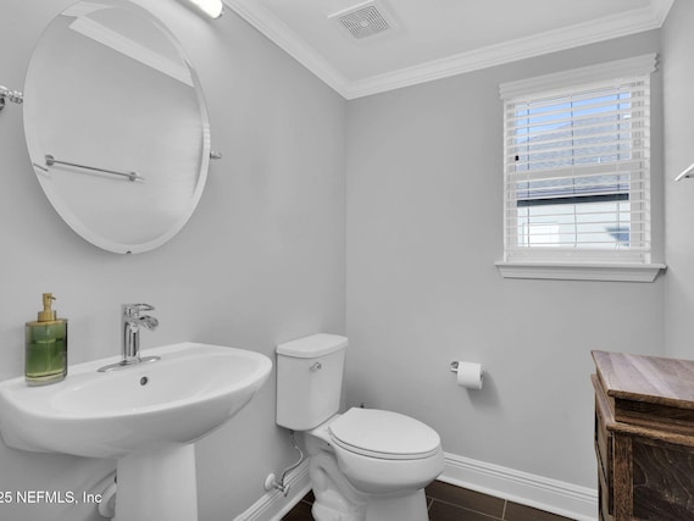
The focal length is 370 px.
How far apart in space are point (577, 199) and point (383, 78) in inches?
51.0

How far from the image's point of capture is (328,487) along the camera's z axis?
172 cm

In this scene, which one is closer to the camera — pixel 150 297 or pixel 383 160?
pixel 150 297

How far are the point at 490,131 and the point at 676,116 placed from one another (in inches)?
30.1

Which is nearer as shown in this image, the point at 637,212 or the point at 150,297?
the point at 150,297

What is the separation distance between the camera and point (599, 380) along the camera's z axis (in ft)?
3.25

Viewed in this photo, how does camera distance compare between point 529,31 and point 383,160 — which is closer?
point 529,31

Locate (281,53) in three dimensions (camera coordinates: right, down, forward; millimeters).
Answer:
(-325, -1032, 1836)

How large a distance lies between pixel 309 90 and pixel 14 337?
170 cm

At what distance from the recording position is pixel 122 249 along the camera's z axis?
1.15m

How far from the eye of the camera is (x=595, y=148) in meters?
1.75

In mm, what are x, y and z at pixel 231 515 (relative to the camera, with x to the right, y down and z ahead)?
(-470, 1038, 1510)

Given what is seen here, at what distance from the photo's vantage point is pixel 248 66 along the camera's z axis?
5.39 ft

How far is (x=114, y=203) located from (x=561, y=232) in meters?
1.92

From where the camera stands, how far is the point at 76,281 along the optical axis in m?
1.06

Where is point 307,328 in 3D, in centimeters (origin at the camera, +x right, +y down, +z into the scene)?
(-21, 37, 200)

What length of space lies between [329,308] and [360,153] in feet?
3.27

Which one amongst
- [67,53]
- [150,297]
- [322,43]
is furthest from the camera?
[322,43]

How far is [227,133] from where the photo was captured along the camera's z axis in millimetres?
1532

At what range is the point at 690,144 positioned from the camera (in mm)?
1270

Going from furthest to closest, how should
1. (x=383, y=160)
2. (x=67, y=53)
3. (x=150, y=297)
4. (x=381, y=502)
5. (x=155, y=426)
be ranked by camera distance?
(x=383, y=160)
(x=381, y=502)
(x=150, y=297)
(x=67, y=53)
(x=155, y=426)

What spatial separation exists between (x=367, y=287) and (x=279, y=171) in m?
0.91

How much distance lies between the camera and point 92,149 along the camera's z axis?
109 centimetres
